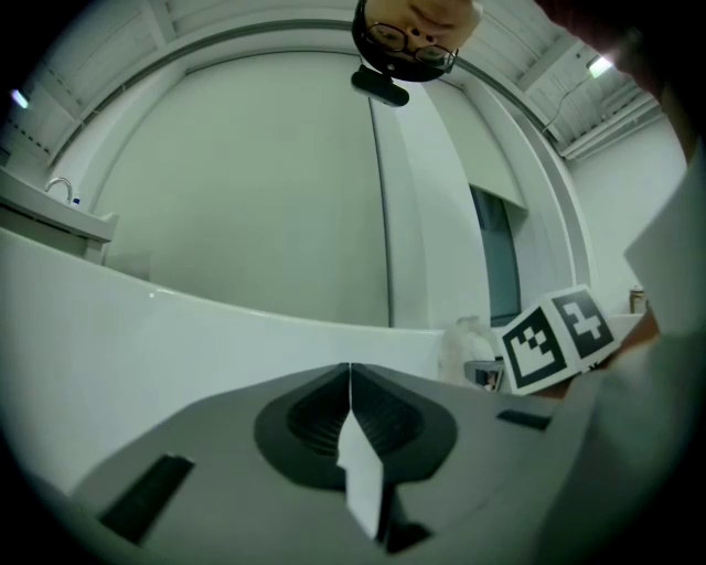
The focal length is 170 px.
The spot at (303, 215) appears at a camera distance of 44.5 cm.
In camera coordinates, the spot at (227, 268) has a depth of 38.2 cm.
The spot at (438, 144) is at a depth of 42.0 cm.
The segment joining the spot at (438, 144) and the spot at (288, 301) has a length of 67.9 cm.
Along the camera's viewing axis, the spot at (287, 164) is 44.5 cm out.
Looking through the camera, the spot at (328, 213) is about 46.4 cm away.
